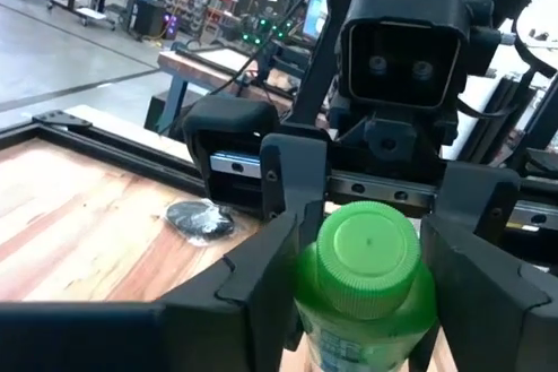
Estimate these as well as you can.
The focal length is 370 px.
Input: What's the depth to the cap at <369, 247> (centimetres)?
Output: About 8.0 cm.
